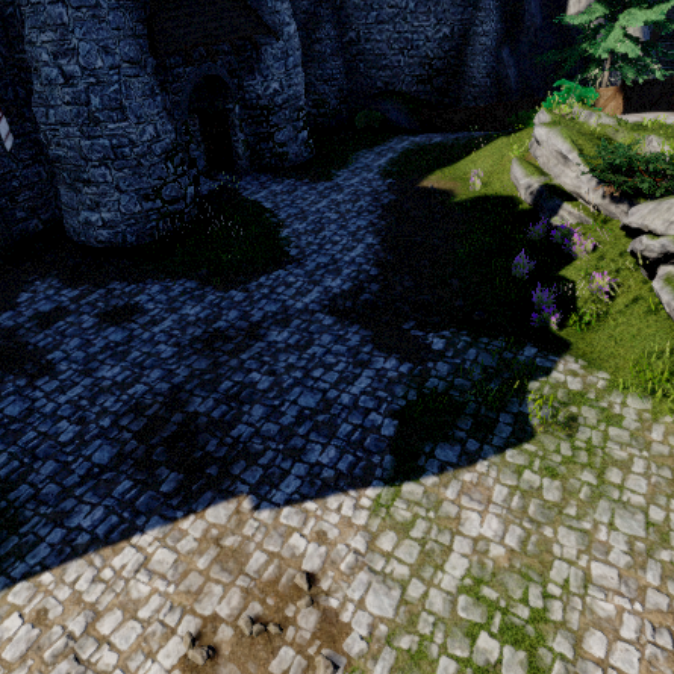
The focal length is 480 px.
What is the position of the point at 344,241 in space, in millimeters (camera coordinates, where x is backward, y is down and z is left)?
(-15443, -3057, -198)

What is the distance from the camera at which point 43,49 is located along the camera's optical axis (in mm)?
12842

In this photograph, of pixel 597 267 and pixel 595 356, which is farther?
pixel 597 267

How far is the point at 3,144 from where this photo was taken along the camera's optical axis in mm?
14869

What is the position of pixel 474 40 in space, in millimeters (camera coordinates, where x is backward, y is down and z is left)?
(-25287, -15473, -7101)

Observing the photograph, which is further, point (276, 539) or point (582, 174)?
point (582, 174)

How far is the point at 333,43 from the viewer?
81.4ft

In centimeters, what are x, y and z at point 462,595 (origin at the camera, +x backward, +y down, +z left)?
(-665, 346, -166)

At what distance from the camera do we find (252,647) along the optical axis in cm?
614

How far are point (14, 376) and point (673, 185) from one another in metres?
16.2

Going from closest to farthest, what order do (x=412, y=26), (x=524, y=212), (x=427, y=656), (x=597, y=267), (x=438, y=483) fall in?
(x=427, y=656) → (x=438, y=483) → (x=597, y=267) → (x=524, y=212) → (x=412, y=26)

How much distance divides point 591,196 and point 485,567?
457 inches

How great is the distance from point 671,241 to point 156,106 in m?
14.3

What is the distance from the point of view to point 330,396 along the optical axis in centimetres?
963

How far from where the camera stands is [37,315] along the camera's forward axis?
12.6 meters

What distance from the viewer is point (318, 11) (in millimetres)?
24156

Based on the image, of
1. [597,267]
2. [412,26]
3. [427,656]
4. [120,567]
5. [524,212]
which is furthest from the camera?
[412,26]

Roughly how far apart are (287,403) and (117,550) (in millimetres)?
3784

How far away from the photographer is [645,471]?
26.9ft

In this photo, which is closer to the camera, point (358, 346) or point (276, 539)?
point (276, 539)

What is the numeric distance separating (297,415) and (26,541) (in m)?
4.78

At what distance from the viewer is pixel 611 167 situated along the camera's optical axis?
43.6 feet

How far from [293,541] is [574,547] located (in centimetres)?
406
